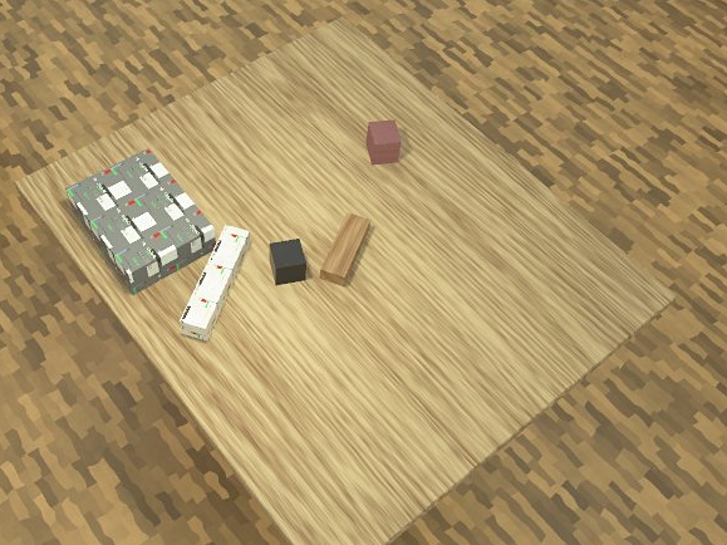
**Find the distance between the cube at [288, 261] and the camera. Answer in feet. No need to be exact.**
4 ft

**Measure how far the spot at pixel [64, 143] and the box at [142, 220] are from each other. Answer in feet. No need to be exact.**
4 ft

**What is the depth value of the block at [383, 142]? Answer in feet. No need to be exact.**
5 ft

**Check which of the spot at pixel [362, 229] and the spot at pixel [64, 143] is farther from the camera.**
the spot at pixel [64, 143]

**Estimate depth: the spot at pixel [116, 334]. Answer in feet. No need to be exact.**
6 ft

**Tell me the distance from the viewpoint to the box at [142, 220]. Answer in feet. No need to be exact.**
4 ft

